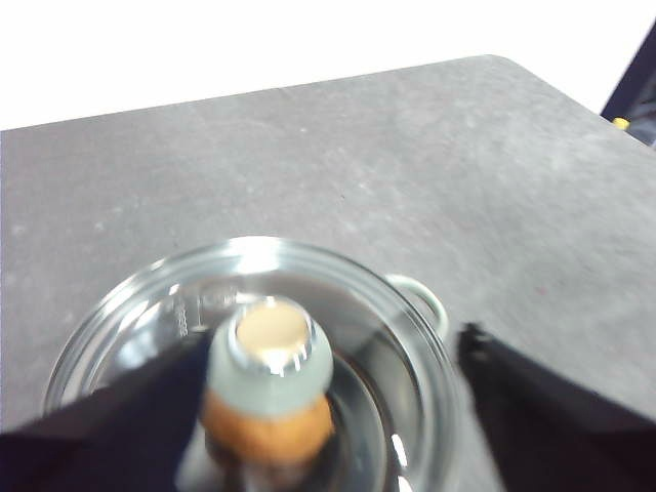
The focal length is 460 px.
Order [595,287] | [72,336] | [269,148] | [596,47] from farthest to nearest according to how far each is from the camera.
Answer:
[596,47], [269,148], [595,287], [72,336]

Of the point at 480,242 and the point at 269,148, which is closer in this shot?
the point at 480,242

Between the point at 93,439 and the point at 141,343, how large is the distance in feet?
0.857

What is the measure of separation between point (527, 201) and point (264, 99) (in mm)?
449

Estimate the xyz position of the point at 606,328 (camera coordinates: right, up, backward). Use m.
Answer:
(0.314, -0.095, -0.543)

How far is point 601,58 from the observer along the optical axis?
131.6 centimetres

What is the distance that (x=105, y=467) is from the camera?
0.262ft

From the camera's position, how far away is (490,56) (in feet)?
3.447

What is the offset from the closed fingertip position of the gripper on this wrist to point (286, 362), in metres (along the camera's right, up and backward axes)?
(-0.026, -0.034, -0.111)

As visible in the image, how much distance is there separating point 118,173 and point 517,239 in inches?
20.85

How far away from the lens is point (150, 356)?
1.064 ft

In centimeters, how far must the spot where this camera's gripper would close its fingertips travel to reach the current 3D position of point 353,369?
27.1

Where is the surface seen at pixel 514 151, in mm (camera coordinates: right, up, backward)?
(298, 159, -780)

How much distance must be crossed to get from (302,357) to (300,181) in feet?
1.380

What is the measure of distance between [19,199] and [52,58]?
0.191 m

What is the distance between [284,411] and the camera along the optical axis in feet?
0.816

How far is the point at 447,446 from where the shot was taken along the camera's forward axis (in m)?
0.289

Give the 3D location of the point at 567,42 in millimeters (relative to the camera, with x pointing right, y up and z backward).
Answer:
(583, 514, -1178)

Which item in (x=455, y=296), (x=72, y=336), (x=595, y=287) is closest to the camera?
(x=72, y=336)

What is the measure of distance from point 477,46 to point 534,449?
1082mm

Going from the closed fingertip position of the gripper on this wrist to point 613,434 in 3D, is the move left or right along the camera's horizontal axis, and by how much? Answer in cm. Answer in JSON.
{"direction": "right", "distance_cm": 4.3}

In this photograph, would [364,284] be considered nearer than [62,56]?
Yes

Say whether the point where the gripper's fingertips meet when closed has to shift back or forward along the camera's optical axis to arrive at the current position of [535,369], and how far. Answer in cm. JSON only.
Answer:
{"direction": "back", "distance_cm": 3.2}

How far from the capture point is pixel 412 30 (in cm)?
89.5

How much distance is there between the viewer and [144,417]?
9.2cm

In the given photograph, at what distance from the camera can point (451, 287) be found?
54.9 cm

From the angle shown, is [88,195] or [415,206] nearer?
[88,195]
